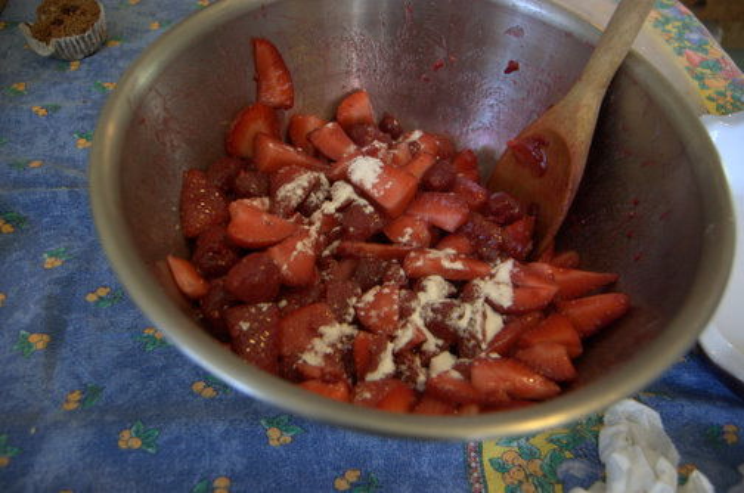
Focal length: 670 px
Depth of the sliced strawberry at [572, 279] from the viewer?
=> I'd say 26.3 cm.
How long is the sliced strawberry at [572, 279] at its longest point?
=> Roughly 3.5 cm at its longest.
